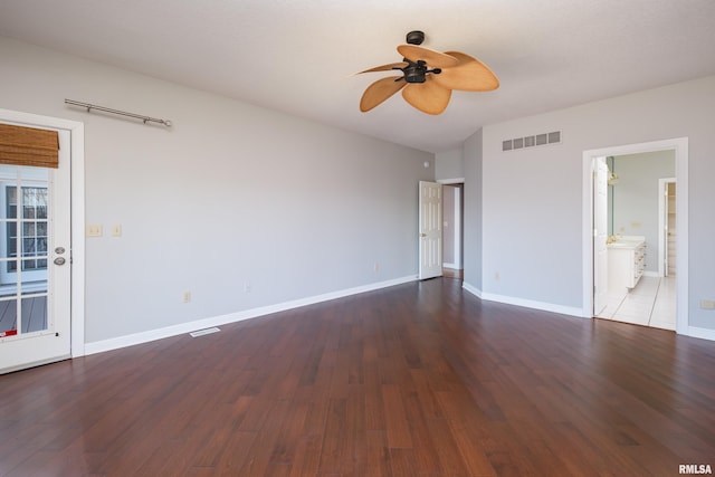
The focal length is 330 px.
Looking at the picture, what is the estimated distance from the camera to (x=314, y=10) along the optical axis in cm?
228

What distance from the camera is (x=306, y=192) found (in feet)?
15.7

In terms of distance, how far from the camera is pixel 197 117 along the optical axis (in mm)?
3670

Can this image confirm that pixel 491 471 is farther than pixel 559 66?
No

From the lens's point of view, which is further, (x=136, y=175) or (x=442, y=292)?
(x=442, y=292)

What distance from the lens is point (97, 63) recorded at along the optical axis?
302cm

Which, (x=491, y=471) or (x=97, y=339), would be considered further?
(x=97, y=339)

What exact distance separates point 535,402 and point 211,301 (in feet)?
11.0

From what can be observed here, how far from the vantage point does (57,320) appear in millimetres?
2906

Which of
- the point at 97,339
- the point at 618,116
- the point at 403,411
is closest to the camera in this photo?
the point at 403,411

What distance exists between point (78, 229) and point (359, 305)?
333 centimetres

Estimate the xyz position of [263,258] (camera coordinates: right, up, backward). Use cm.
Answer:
(-124, -26, -430)

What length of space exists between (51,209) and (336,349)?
111 inches

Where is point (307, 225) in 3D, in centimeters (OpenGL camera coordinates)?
(-73, 20, -481)

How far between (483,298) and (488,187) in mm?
1746

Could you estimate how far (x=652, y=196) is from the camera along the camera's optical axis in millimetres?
6902

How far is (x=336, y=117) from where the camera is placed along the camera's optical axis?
466cm

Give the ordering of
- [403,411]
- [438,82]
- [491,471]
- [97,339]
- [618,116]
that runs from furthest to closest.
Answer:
[618,116], [97,339], [438,82], [403,411], [491,471]

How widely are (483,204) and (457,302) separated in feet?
5.16

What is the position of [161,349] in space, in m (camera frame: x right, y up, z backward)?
(-1.90, -1.07, -3.16)

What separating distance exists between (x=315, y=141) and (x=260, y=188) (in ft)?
3.95

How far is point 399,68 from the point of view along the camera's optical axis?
2.42 metres

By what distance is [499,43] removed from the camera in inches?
105
